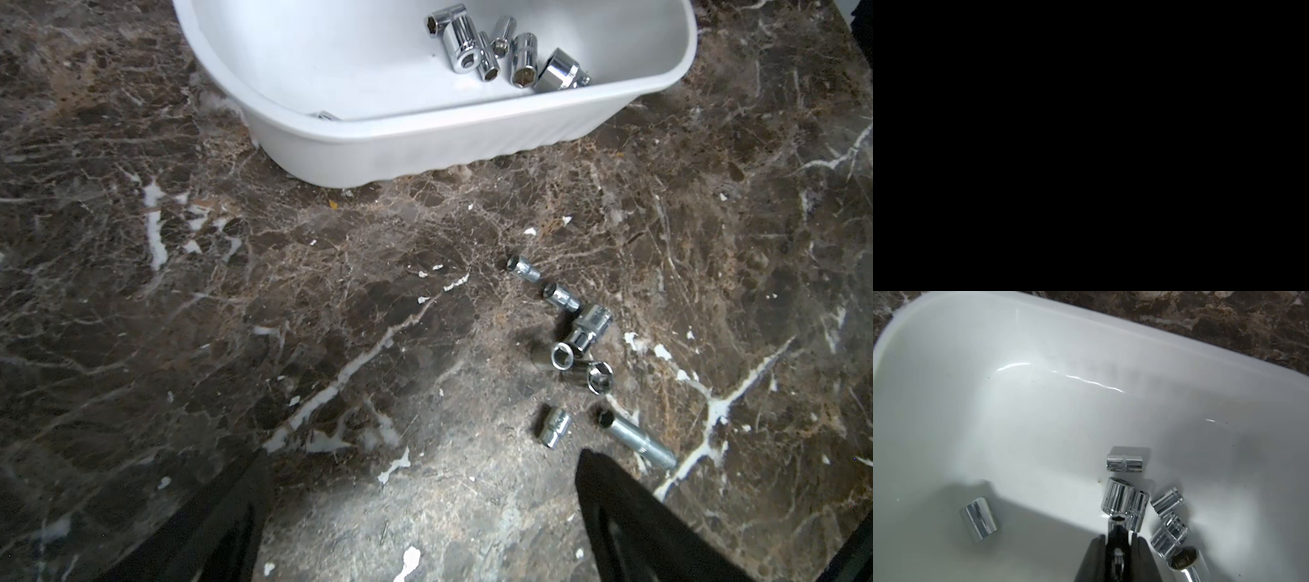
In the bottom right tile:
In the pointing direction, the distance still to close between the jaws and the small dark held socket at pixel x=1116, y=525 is 0.6 cm.
